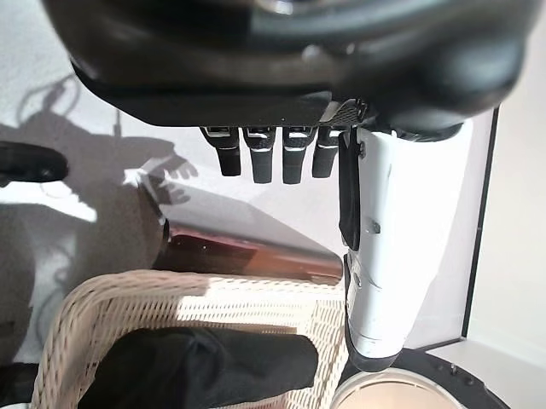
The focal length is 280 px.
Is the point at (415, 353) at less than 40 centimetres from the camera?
No
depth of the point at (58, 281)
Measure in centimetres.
Approximately 49.4 centimetres
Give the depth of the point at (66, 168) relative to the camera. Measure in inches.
Approximately 19.1 inches
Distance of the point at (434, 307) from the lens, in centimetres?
Approximately 130.2 centimetres
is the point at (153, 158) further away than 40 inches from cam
No
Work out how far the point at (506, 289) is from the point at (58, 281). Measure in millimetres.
Approximately 1700 millimetres
